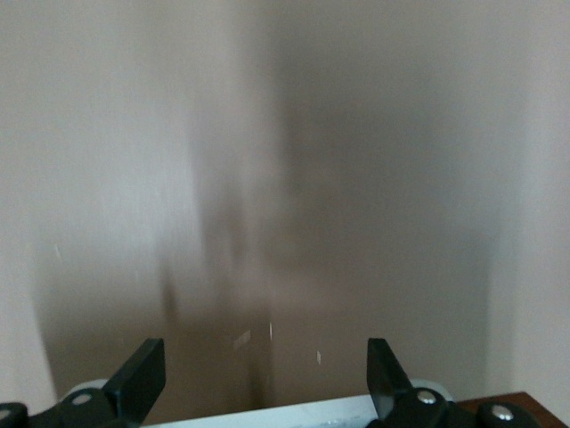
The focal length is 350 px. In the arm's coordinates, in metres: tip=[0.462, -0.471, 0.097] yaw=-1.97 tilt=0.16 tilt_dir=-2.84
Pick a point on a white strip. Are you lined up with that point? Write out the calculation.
White strip: pixel (267, 415)
Going straight down, the gripper lands at: (260, 271)
Error right in the image ≈ -0.002 m
Error up in the image ≈ -0.017 m
Image right, in the arm's axes = (cos(yaw), sin(yaw)) = (cos(-1.97), sin(-1.97)) = (-0.389, -0.921)
Image up, in the arm's axes = (-sin(yaw), cos(yaw)) = (0.921, -0.389)
Move = error right × image right + error up × image up = -0.002 × (-0.389, -0.921) + (-0.017) × (0.921, -0.389) = (-0.015, 0.008) m
Target = tip + move = (0.462, -0.471) + (-0.015, 0.008) = (0.447, -0.463) m
Distance to move = √((-0.015)² + 0.008²) = 0.017 m
Lined up (within 0.02 m)? 0.017 < 0.02, so yes
